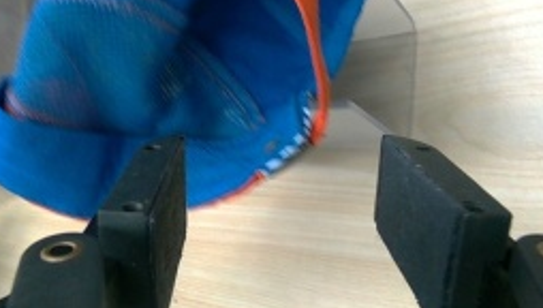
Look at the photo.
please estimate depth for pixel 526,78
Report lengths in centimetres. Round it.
21

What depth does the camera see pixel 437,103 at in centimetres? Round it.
23

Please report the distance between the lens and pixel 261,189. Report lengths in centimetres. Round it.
28

